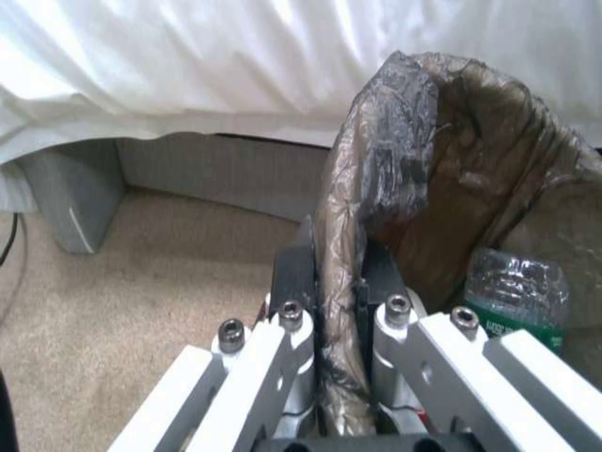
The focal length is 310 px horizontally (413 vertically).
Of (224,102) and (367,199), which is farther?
(224,102)

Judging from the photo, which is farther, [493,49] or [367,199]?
[493,49]

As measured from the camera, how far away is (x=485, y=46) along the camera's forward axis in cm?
36.5

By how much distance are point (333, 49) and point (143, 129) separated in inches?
12.84

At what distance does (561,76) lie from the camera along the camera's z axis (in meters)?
0.36

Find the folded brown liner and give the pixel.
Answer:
[342,251]

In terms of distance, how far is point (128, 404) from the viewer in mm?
514

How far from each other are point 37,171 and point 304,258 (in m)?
0.69

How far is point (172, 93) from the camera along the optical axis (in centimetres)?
44.4

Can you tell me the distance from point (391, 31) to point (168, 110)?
328 mm

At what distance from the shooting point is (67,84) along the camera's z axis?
440 millimetres

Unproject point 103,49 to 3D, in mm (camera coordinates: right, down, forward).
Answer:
(-274, -187, 423)

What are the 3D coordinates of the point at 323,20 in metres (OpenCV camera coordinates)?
(0.030, -0.192, 0.375)

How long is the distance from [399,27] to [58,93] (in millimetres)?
479

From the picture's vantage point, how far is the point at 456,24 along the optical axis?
361 millimetres

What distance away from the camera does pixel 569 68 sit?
35.8 cm

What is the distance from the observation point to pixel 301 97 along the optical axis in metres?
0.43
